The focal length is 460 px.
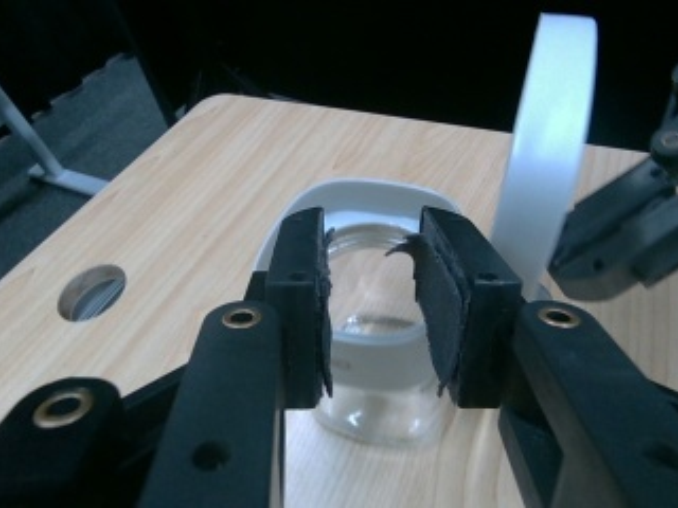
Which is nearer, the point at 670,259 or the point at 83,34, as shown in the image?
the point at 670,259

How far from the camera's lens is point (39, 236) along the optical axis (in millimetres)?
1430

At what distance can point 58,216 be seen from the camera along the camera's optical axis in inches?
58.20

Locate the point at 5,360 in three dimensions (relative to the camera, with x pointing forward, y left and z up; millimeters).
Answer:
(299, 219, -70)

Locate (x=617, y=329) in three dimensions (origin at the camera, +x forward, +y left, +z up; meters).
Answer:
(0.244, -0.149, -0.040)

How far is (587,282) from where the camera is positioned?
0.132 m

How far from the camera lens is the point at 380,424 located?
230mm

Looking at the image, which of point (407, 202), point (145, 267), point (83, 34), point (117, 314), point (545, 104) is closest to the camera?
point (545, 104)

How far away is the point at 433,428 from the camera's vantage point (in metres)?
0.226

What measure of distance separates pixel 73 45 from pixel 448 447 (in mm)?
2298

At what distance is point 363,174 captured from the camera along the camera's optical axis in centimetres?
36.3

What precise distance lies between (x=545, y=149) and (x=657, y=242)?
0.044 m

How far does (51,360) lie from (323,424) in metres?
0.185

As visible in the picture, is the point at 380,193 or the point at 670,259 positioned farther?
the point at 380,193

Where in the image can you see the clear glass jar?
(371, 358)

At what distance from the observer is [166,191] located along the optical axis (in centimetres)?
39.2

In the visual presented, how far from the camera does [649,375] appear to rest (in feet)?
0.740

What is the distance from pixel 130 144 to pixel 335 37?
1154mm
